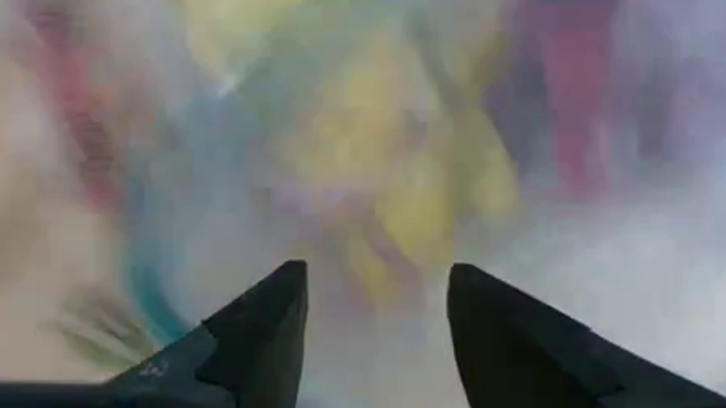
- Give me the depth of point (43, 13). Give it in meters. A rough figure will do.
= 0.18
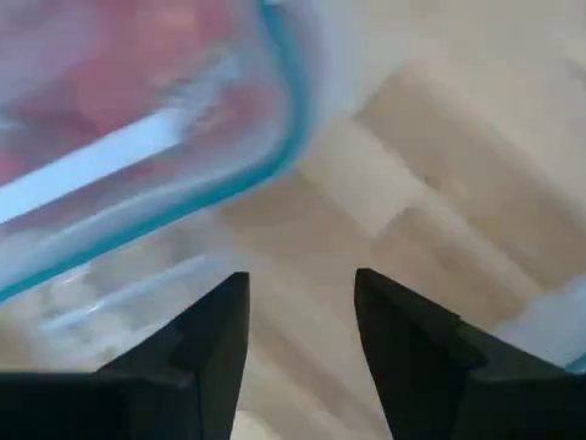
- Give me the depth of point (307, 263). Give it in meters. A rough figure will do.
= 0.22
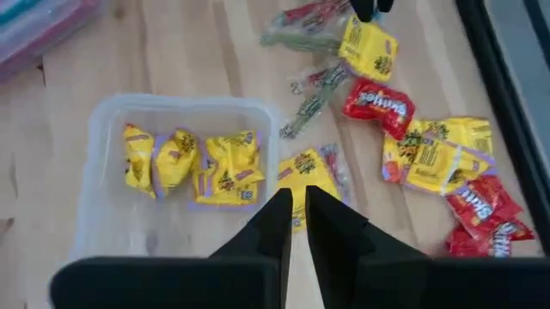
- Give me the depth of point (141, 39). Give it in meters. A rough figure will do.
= 0.35
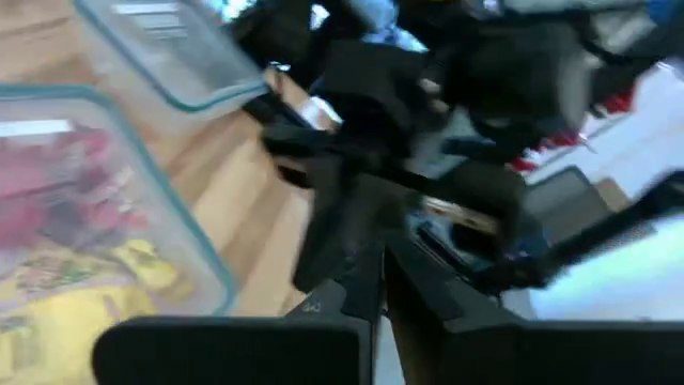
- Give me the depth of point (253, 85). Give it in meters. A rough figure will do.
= 0.52
